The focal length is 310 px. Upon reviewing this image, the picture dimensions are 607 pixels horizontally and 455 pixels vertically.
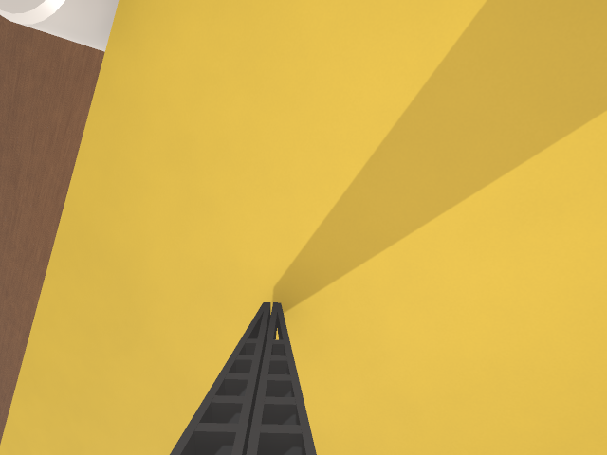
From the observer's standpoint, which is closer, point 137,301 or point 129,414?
point 137,301

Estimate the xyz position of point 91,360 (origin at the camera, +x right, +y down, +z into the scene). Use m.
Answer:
(-0.133, 0.084, 0.198)

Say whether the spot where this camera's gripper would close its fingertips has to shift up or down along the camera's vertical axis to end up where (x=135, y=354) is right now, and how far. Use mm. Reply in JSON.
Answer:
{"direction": "down", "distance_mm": 37}

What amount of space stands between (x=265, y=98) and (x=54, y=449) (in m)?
0.306

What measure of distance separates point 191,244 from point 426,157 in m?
0.108

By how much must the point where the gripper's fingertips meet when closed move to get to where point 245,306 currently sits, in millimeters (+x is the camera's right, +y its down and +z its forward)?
(-13, 1, 9)

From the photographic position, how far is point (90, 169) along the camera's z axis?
163 mm

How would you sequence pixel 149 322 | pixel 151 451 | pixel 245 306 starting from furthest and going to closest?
1. pixel 151 451
2. pixel 149 322
3. pixel 245 306

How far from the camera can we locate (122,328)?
0.180 metres

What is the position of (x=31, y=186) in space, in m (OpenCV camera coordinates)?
(-1.187, -0.180, 1.373)

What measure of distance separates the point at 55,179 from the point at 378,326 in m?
1.604

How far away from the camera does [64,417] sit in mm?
225

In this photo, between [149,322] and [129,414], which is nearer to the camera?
[149,322]

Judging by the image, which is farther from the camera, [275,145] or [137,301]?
[137,301]

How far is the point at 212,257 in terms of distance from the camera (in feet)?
0.474

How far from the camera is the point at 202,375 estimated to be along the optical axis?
163mm

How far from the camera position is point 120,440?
20.3 cm

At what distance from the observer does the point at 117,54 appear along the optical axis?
0.466 feet

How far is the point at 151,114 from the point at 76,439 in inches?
9.38

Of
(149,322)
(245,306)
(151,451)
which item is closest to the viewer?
(245,306)

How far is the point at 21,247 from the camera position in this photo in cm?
150.0

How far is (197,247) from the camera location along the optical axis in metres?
0.147

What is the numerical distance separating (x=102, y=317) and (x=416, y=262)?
0.179 m

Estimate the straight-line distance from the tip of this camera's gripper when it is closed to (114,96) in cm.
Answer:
12.3

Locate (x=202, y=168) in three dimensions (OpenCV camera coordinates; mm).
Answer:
(-44, -26, 137)

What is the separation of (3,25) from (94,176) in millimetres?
1699
